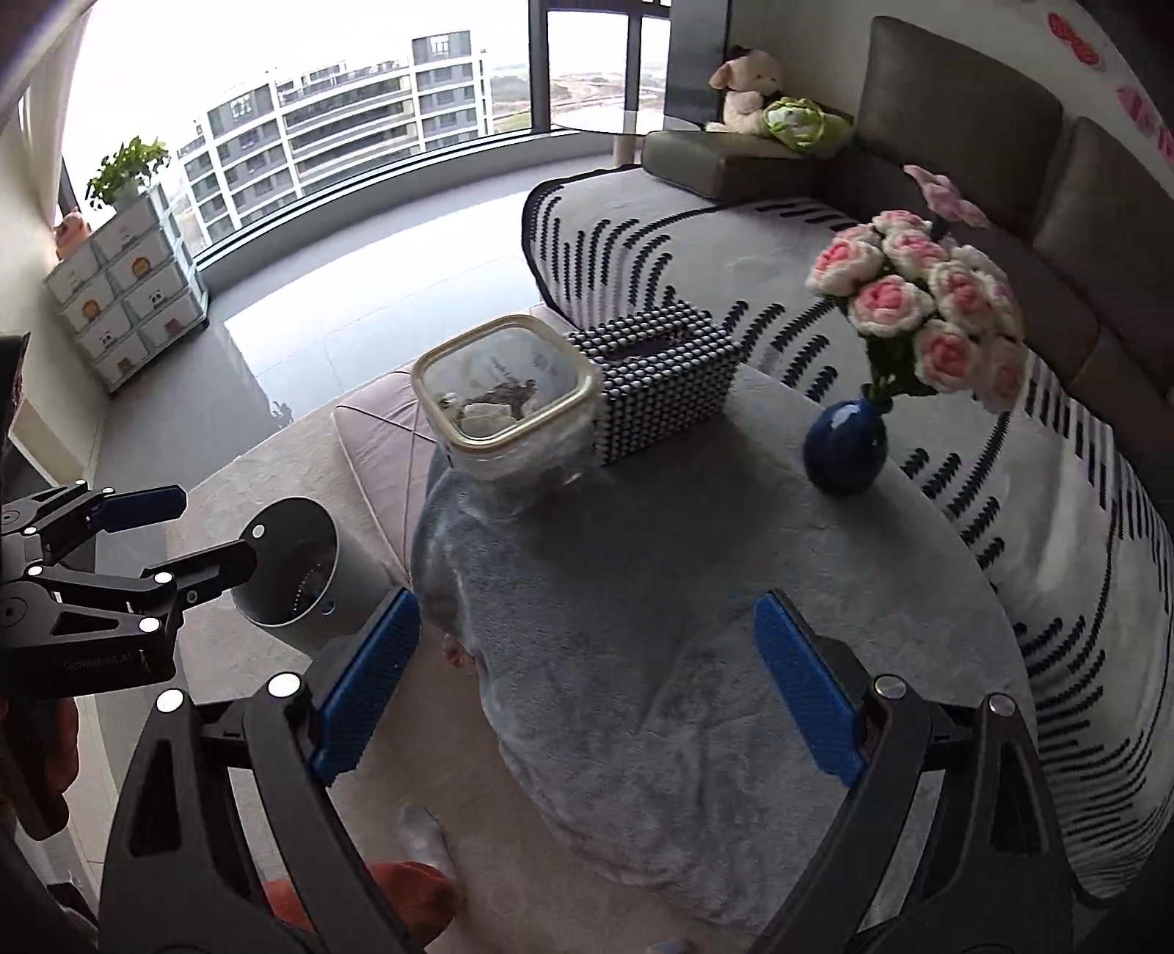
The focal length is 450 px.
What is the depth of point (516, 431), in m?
0.364
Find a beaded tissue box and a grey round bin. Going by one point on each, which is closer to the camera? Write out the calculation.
Beaded tissue box: pixel (661, 375), depth ≈ 44.7 cm
Grey round bin: pixel (294, 580), depth ≈ 74.1 cm
Compare the depths: 44.7 < 74.1
Closer: beaded tissue box
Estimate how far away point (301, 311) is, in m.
1.457
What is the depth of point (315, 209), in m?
1.747
